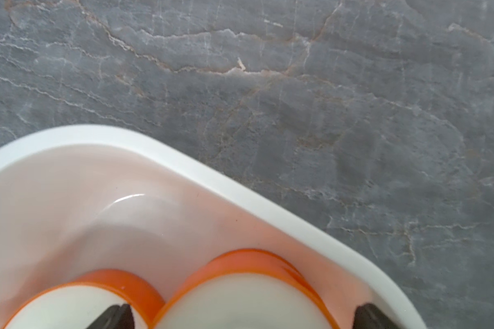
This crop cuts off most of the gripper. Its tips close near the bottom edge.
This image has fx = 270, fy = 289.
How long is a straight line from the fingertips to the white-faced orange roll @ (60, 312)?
Estimated at 7.4 cm.
